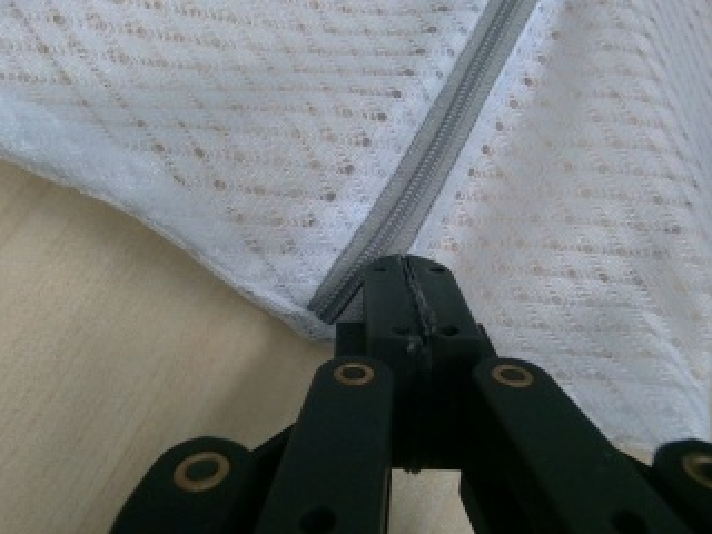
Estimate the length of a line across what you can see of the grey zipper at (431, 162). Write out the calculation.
True span ~ 1.2 cm
Endpoints: (408, 148), (448, 172)
Span in pixels = sqrt((448 - 408)**2 + (172 - 148)**2) = 47 px
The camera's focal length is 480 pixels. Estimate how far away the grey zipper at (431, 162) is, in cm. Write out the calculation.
Depth = focal length * true span / span in pixels = 480 * 1.2 / 47 = 12.3 cm
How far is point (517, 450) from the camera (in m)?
0.054
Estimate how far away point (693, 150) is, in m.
0.144
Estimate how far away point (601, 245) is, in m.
0.130
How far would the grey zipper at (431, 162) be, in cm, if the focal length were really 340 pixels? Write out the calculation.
Depth = focal length * true span / span in pixels = 340 * 1.2 / 47 = 8.7 cm
